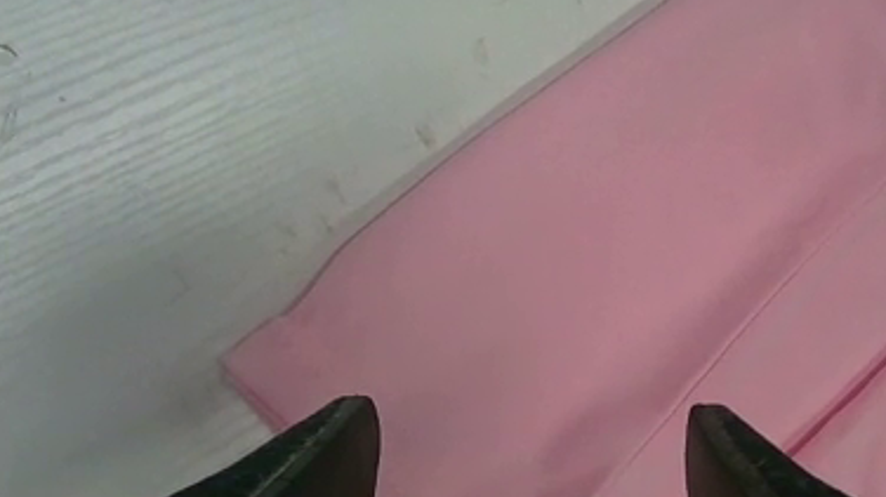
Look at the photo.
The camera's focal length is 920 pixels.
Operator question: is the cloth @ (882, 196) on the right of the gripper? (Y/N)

Y.

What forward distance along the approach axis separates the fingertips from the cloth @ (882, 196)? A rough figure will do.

About 165 mm.

